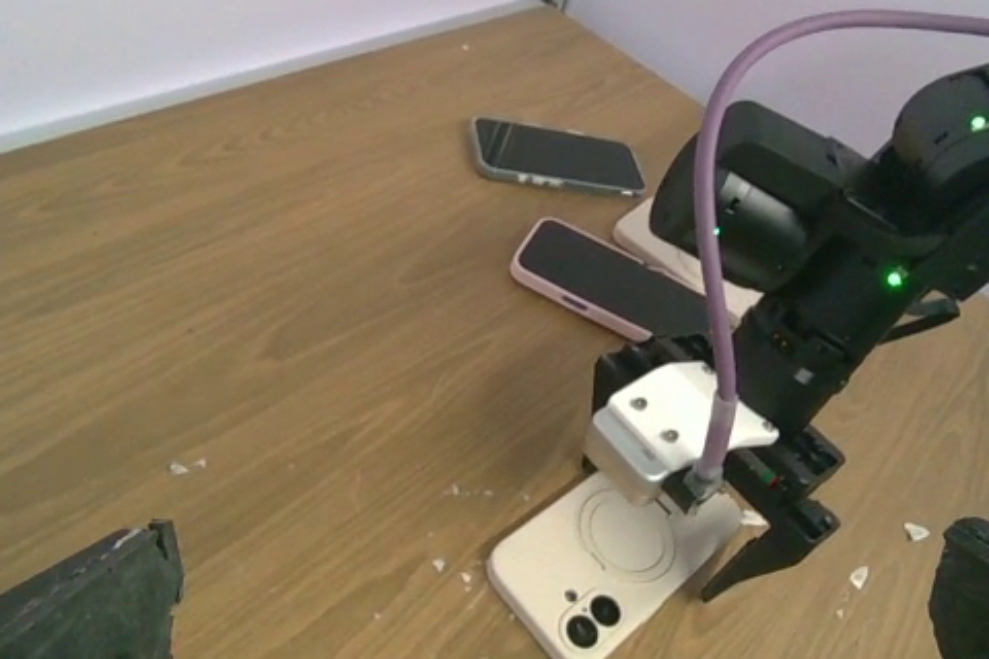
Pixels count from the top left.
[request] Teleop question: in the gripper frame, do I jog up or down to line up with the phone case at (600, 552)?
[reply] Move down.
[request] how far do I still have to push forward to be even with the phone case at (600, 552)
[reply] The phone case at (600, 552) is 251 mm ahead.
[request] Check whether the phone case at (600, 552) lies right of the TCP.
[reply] Yes
